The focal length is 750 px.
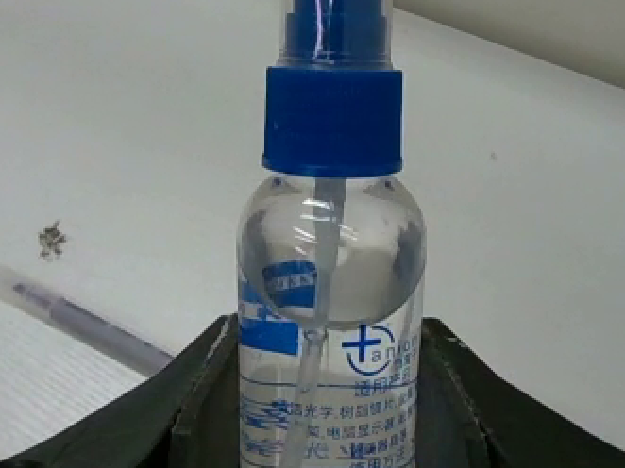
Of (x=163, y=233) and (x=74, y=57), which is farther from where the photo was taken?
(x=74, y=57)

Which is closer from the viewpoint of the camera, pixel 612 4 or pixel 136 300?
pixel 136 300

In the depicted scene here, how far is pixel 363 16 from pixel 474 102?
1.121ft

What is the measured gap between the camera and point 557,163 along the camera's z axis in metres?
0.413

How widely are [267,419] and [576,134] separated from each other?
1.147ft

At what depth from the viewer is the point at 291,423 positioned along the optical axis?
125 millimetres

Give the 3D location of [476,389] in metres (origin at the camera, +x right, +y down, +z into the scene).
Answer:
(0.022, 0.021, 0.101)

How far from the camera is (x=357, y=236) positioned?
0.395 ft

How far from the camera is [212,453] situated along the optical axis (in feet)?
0.348

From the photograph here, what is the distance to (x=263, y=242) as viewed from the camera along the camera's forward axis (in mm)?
122

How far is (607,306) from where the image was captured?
0.359 meters

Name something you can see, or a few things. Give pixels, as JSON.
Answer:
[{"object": "clear spray bottle", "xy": [329, 251]}]

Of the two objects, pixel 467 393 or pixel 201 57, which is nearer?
pixel 467 393

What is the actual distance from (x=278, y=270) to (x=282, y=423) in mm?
26

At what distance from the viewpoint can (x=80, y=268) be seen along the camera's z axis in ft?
1.231

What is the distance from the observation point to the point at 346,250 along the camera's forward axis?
120 mm

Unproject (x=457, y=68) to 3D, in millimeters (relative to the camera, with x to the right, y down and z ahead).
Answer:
(90, -102, 458)

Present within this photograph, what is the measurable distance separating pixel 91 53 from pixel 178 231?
0.509 ft
